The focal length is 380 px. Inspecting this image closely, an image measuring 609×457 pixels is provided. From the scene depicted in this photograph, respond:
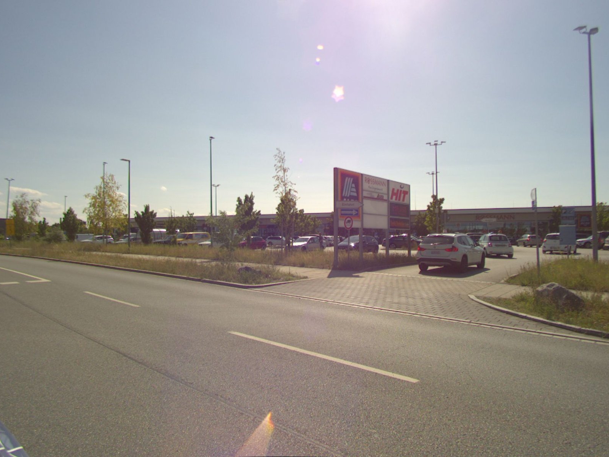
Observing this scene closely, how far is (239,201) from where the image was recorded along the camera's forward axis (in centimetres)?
3173

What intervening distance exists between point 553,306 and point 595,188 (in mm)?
12936

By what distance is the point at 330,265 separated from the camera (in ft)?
62.4

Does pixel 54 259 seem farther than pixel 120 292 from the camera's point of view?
Yes

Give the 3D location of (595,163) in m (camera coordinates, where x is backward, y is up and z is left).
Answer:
(-17.54, 2.79, -12.87)

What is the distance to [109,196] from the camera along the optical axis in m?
35.4

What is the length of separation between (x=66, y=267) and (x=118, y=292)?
434 inches

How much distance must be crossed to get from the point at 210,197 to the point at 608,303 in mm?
31721

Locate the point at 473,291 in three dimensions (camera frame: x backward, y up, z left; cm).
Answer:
(-1059, -167, -458)

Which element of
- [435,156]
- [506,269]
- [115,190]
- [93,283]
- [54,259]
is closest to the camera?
[93,283]

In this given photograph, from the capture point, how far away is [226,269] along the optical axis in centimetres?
1327

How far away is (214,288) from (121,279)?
4258mm

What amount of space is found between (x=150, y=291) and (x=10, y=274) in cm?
780

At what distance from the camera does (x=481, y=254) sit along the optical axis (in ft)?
55.7

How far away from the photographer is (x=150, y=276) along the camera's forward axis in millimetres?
14356

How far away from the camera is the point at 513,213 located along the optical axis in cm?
7086

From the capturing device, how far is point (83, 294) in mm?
9335

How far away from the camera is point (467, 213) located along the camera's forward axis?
70.5 meters

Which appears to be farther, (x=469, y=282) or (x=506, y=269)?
(x=506, y=269)

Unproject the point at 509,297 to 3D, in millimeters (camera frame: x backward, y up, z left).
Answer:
(-9694, -1649, -5080)

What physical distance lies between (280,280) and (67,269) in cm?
1108

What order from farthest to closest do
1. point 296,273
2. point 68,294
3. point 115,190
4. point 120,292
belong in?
point 115,190
point 296,273
point 120,292
point 68,294

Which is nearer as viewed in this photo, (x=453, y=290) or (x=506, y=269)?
(x=453, y=290)
